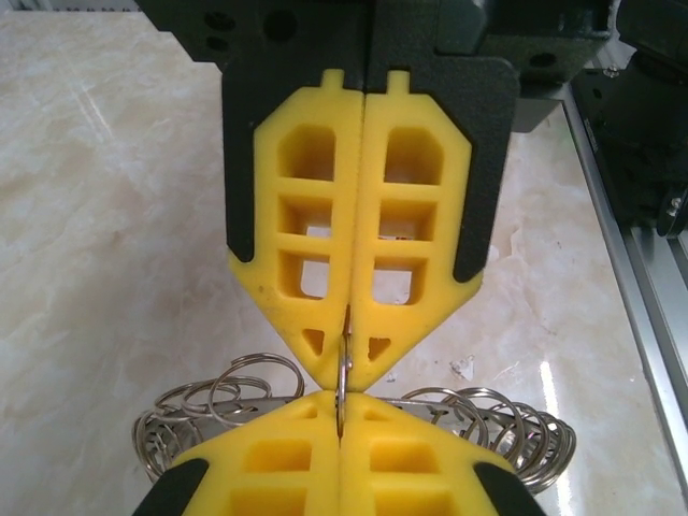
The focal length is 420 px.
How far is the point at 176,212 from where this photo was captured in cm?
33.6

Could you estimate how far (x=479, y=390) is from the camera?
23.1cm

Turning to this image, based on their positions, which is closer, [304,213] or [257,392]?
[304,213]

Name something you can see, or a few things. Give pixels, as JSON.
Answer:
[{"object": "keyring", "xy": [505, 428]}]

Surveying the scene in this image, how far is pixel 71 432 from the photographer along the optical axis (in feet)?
0.777

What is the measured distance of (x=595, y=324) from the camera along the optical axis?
0.850 ft

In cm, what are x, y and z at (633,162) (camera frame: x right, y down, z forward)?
(23.4, -7.8, 32.9)

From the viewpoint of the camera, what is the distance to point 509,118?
2.97 inches

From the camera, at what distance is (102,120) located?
41.8 cm

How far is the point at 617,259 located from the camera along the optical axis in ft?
0.942

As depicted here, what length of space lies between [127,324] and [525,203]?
0.976 ft

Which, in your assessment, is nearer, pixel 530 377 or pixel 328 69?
pixel 328 69

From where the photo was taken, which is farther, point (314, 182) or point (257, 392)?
point (257, 392)

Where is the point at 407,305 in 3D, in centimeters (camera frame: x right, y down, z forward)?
(1.5, 0.9, 8.6)

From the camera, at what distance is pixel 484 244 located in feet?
0.267

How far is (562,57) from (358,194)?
5.9cm

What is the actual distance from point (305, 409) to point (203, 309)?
21.5 cm

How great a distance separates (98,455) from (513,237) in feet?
0.967
